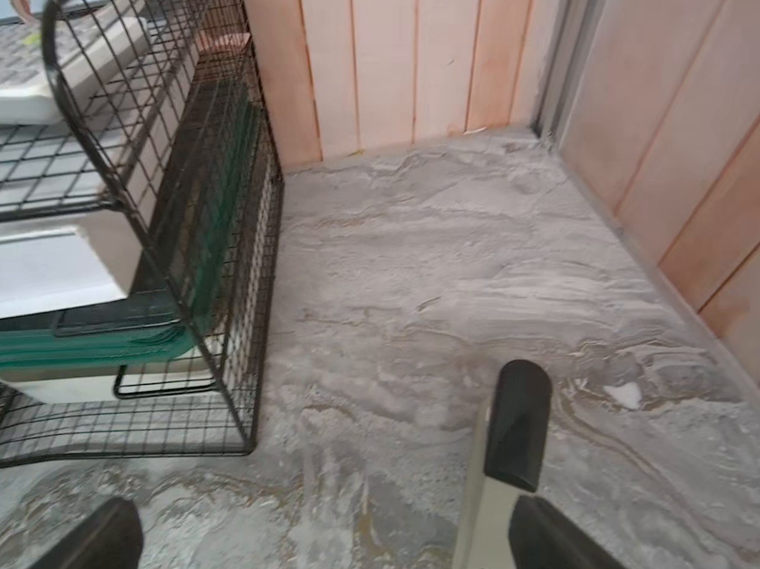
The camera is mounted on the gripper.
lateral move to align with the black cap located at (x=520, y=423) = right 4 inches
distance from camera to the black cap located at (x=520, y=423) = 8 inches
